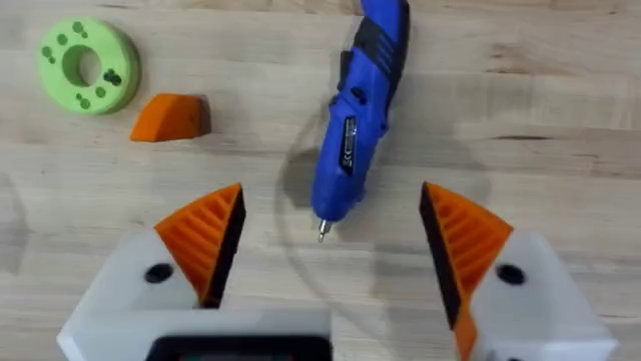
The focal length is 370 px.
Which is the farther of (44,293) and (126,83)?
(44,293)

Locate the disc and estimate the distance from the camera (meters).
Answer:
(89, 66), 0.357 meters

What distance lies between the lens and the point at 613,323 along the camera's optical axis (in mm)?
365

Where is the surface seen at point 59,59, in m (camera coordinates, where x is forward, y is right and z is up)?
(0.338, -0.245, 0.106)

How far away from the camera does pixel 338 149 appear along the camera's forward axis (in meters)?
0.314

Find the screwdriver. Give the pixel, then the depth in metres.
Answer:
(357, 110), 0.310 metres

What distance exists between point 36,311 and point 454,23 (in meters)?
0.524

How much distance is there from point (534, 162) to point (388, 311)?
204mm

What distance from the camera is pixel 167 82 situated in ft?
1.168

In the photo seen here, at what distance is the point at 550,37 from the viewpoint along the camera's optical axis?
331 mm

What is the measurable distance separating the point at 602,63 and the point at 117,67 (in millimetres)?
442

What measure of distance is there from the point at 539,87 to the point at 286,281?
30.7 centimetres

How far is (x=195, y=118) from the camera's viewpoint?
343mm

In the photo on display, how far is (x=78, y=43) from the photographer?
335 millimetres

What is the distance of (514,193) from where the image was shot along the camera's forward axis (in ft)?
1.157

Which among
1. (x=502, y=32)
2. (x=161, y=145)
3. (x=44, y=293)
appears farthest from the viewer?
(x=44, y=293)

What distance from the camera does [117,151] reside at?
369 millimetres

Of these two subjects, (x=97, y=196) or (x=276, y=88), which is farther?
(x=97, y=196)

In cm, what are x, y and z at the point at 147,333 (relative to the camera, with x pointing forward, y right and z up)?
(9.8, -4.7, -4.2)
